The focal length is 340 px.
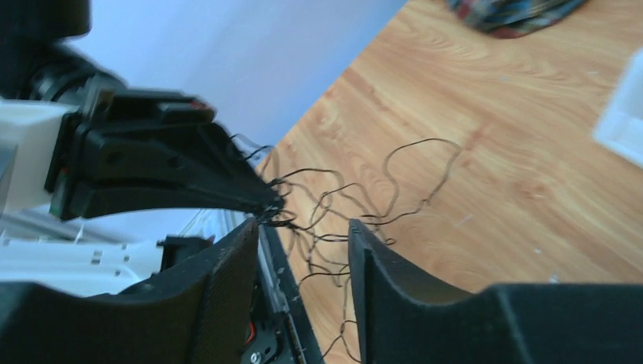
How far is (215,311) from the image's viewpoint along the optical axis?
8.3 centimetres

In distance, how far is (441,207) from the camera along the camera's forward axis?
362 millimetres

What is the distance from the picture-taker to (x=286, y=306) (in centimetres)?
45.8

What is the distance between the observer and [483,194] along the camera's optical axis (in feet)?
1.11

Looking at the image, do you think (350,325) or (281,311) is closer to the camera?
(350,325)

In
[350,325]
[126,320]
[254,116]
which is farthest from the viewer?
[254,116]

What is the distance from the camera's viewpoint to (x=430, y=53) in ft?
1.60

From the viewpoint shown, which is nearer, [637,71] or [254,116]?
[637,71]

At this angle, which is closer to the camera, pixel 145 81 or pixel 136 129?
pixel 136 129

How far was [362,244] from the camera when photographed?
11.0cm

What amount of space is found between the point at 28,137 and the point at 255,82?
0.51 metres

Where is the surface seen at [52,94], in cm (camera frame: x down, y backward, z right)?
(-5.1, -19.2, -15.6)

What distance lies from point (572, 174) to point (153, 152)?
329mm

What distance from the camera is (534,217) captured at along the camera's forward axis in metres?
0.30

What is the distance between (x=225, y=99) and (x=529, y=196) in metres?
0.51

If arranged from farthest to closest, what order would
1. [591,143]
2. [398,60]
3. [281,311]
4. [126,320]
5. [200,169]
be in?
[398,60] → [281,311] → [591,143] → [200,169] → [126,320]

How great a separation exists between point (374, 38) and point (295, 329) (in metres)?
0.49

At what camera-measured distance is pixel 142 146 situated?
176mm

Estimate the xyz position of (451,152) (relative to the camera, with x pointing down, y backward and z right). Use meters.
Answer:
(-0.033, -0.386, 0.148)

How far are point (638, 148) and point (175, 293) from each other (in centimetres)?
31.1

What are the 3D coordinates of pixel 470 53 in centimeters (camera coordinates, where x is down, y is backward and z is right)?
(-16.6, -43.6, 19.2)

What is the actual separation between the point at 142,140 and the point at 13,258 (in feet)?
0.92

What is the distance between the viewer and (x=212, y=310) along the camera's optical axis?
80 millimetres
